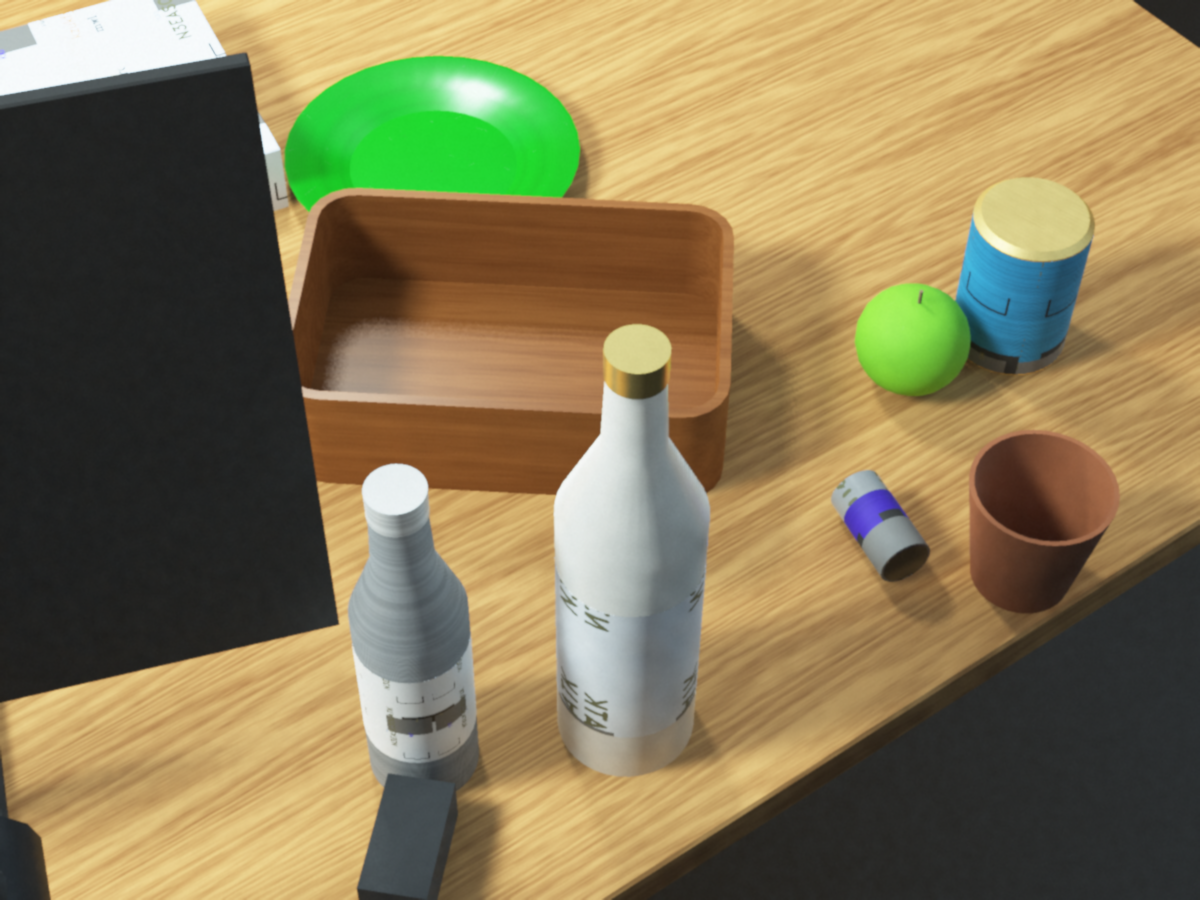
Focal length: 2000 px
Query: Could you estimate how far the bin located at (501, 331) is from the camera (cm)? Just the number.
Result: 130.1
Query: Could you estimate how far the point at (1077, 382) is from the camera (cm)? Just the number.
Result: 128.0
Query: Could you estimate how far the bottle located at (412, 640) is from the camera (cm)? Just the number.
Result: 96.9
